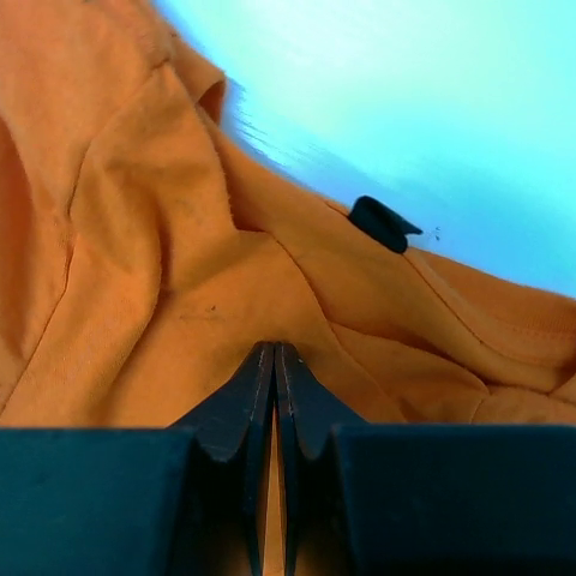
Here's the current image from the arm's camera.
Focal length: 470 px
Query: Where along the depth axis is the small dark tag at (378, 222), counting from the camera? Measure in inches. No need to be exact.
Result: Estimated at 5 inches.
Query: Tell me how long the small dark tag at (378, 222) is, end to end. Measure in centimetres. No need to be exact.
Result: Approximately 2 centimetres.
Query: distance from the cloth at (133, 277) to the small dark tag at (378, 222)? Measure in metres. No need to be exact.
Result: Somewhere around 0.07 metres.
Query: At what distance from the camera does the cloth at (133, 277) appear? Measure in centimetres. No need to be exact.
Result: Estimated at 13 centimetres.
